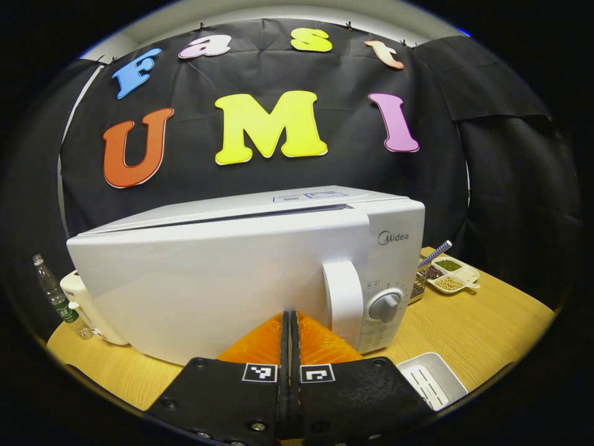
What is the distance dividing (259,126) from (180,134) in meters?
0.255

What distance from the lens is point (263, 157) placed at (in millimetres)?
561

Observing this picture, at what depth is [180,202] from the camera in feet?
1.702

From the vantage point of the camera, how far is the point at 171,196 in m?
0.509

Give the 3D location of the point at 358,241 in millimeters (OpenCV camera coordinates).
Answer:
(42, 14, 128)

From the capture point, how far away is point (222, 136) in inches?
20.62

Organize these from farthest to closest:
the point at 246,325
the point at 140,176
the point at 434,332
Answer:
the point at 140,176 > the point at 434,332 > the point at 246,325

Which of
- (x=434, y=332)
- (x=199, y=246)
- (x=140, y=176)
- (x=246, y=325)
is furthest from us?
(x=140, y=176)

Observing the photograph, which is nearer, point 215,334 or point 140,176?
point 215,334

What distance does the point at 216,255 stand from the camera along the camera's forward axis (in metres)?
0.119

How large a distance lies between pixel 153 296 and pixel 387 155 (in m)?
0.720

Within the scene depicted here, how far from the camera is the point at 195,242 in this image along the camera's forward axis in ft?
0.377

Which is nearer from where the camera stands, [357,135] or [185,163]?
[185,163]

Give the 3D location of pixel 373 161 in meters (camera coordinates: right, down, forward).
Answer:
(0.255, -0.231, 0.598)

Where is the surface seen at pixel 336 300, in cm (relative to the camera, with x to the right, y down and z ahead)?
(2.5, 5.4, 11.1)

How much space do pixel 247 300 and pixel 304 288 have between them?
4.3cm

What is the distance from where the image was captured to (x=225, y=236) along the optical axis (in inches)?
4.56

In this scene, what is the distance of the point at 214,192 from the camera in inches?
21.37

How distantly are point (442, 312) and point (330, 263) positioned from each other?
31.7cm

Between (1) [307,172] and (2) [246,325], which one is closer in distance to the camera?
(2) [246,325]

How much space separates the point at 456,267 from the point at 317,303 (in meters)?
0.458

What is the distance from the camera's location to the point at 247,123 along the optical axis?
0.534m

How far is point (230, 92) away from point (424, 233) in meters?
0.895
